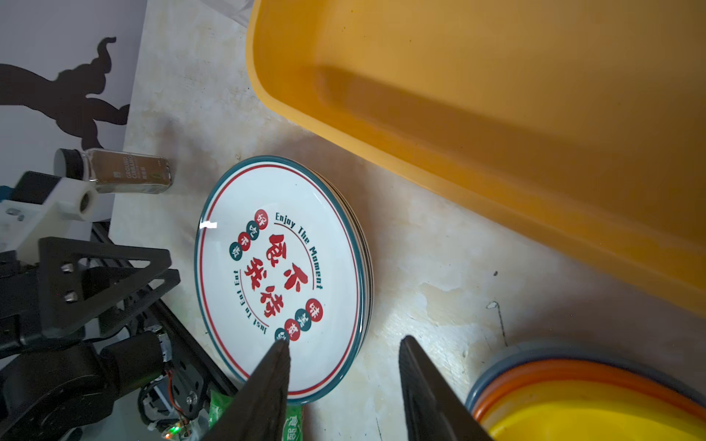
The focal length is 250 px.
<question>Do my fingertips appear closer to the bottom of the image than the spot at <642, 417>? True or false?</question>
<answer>False.</answer>
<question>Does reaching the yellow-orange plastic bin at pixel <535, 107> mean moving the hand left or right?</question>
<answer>Right.</answer>
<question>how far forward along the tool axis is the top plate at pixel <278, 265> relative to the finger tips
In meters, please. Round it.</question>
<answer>0.13 m.</answer>
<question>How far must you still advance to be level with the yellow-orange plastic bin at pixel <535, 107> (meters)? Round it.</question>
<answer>0.10 m.</answer>
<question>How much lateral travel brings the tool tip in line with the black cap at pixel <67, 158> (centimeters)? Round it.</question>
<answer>Left 30 cm.</answer>
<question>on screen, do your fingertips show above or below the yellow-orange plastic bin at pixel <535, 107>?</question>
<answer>Below.</answer>
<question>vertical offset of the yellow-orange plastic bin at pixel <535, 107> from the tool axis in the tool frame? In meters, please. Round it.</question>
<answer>Up 0.07 m.</answer>
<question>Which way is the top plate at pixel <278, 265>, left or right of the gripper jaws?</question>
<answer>Left.</answer>
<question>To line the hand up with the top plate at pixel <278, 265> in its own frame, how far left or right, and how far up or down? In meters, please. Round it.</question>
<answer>Left 0.06 m; down 0.07 m.</answer>
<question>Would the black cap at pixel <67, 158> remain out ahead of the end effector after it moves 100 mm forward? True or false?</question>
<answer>True.</answer>
